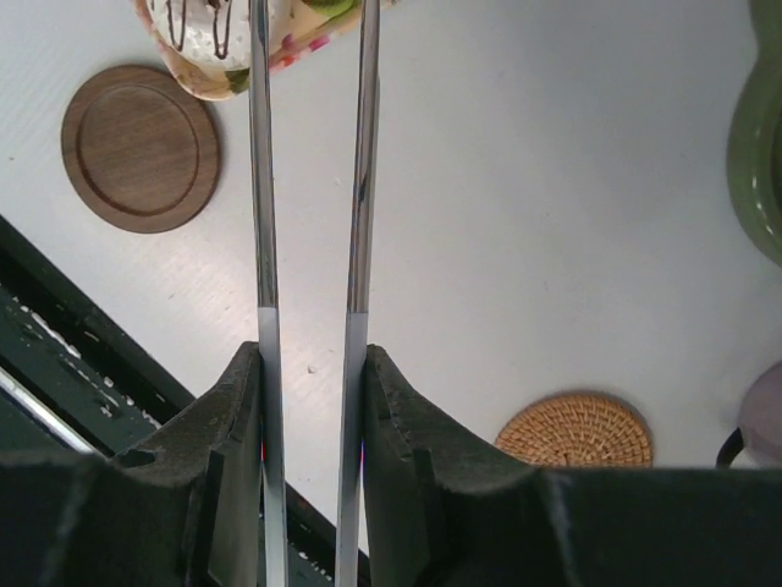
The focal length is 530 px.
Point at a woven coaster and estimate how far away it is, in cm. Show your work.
Pixel: (579, 428)
Endpoints: (502, 430), (648, 430)
Size in pixels = 648 - 502 = 146 px
True size ~ 8.7 cm
Distance = focal length * true size / size in pixels = 530 * 8.7 / 146 = 31.6 cm
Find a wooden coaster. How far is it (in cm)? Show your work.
Pixel: (137, 137)
Endpoints: (75, 94), (203, 206)
Size in pixels = sqrt((203 - 75)**2 + (206 - 94)**2) = 170 px
True size ~ 8.9 cm
Distance = focal length * true size / size in pixels = 530 * 8.9 / 170 = 27.7 cm
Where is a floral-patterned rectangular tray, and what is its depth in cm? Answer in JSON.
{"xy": [213, 84], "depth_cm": 26.6}
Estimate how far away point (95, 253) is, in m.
0.31
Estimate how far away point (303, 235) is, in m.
0.30
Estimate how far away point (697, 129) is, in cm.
27.1
